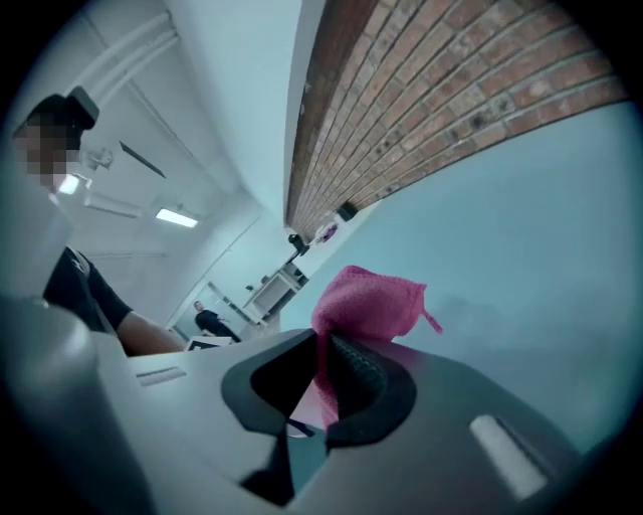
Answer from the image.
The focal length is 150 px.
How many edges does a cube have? Twelve edges
Depth check: which is nearer the camera, the spot at pixel (x=395, y=209) or the spot at pixel (x=366, y=329)? Tell me briefly. The spot at pixel (x=366, y=329) sits closer.
From where the camera is, is the pink cloth located at (x=371, y=301) the more distant one compared to the spot at pixel (x=287, y=160)? No
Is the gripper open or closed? The gripper is closed on the item between its fingertips.
how far away is the spot at pixel (x=287, y=160) from the pink cloth located at (x=371, y=301)
(Unit: centimetres) Tell me briefly. roughly 119.4 centimeters
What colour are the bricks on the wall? The bricks are mostly reddish-brown.
Now determine: the spot at pixel (x=326, y=218) or the spot at pixel (x=218, y=213), which is farther from the camera? Tell me briefly. The farther one is the spot at pixel (x=218, y=213).
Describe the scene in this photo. A gripper with dark fingertips is holding a pink cloth beside a pale blue-green surface in a bright indoor room. A person in a dark cap is close by on the left, and another person in dark clothes is further back. There is a brick wall at the top and lights on the white ceiling.
